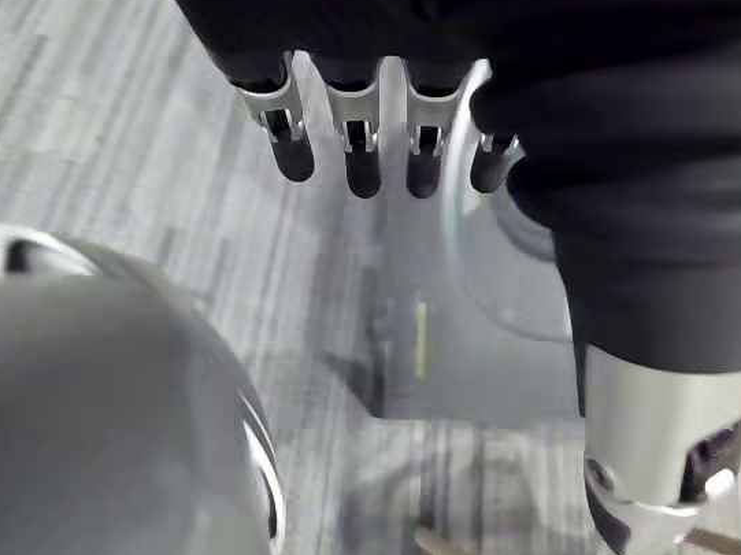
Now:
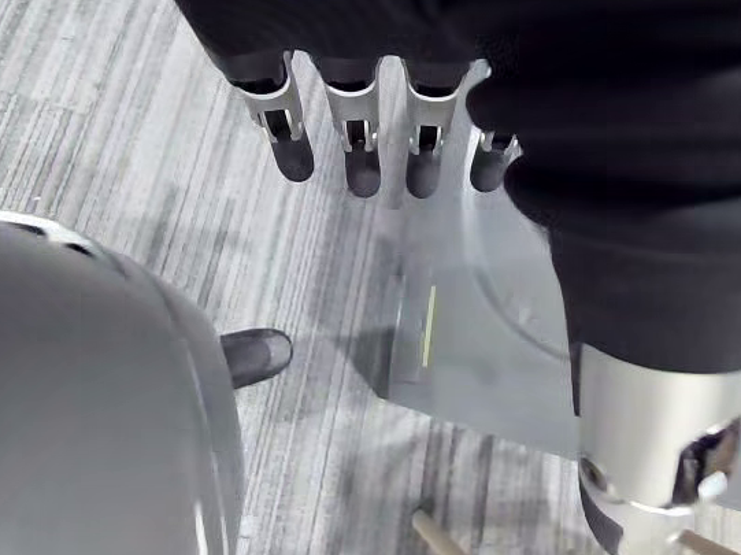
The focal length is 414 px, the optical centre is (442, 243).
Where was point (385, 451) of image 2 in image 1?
[383, 470]
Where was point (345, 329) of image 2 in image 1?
[339, 349]
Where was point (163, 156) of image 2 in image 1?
[161, 200]
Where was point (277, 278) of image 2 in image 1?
[272, 308]
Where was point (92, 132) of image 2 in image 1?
[93, 180]
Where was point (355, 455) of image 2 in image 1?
[354, 476]
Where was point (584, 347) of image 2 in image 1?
on the gripper
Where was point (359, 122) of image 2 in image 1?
on the gripper
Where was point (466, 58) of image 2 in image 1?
on the gripper
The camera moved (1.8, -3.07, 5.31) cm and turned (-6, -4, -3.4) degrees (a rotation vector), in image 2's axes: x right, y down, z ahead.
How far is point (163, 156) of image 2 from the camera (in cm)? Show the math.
In image 1: (161, 200)
Lens distortion: small
Without the rotation = (161, 200) rotated by (6, 4, 3.4) degrees = (201, 143)
Shift in x = 201 - 163 = 38 px
Pixels from centre = 201 - 442 = -241 px
Depth = (focal length × move right - pixels from centre × move ahead) / shift = (414 × 1.8 - (-241) × 5.31) / 38 = (745.2 - (-1279.71)) / 38 = 2024.91 / 38 = 53.3 cm
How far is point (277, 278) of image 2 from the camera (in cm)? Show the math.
In image 1: (272, 308)
Lens distortion: small
Without the rotation = (272, 308) rotated by (6, 4, 3.4) degrees = (304, 254)
Shift in x = 304 - 277 = 27 px
Pixels from centre = 304 - 442 = -138 px
Depth = (focal length × move right - pixels from centre × move ahead) / shift = (414 × 1.8 - (-138) × 5.31) / 27 = (745.2 - (-732.78)) / 27 = 1477.98 / 27 = 54.7 cm
